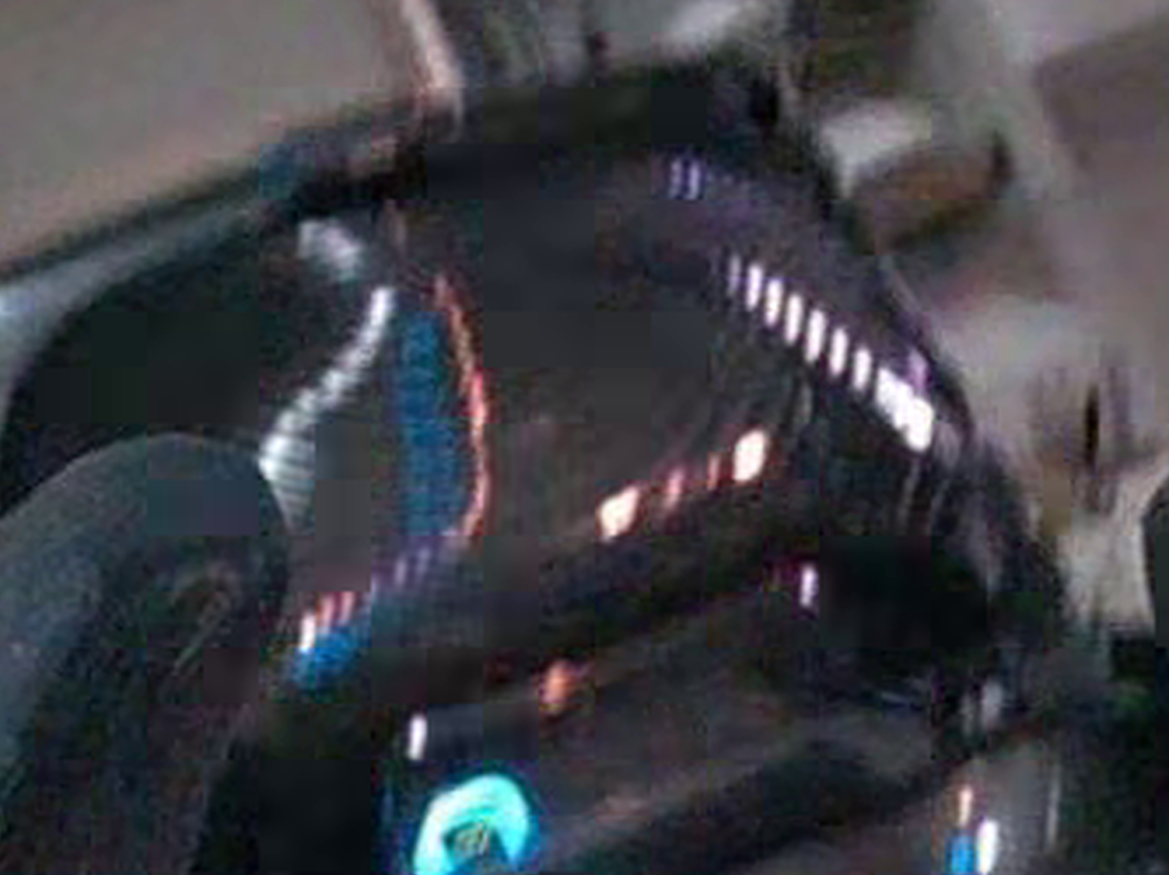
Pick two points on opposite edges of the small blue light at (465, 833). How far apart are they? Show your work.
Actual size ≈ 5.7 cm
Opposite edges: (410, 859), (528, 805)
Size in pixels = sqrt((528 - 410)^2 + (859 - 805)^2) = 130 px
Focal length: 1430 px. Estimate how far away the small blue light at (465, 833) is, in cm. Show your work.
Depth = focal length * actual size / size in pixels = 1430 * 5.7 / 130 = 62.7 cm
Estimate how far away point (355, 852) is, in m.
0.627
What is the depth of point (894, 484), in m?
0.697
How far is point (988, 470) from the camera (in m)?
0.720
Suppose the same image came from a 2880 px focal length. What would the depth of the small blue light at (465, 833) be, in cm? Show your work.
Depth = focal length * actual size / size in pixels = 2880 * 5.7 / 130 = 126.3 cm
